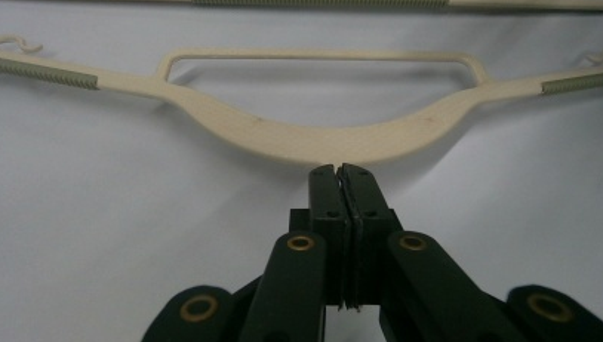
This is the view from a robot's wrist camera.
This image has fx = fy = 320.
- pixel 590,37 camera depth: 18.3 centimeters
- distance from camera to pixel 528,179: 14.3 centimeters
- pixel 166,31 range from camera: 18.0 centimeters
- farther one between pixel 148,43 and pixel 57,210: pixel 148,43
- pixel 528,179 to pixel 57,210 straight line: 20.4 centimeters
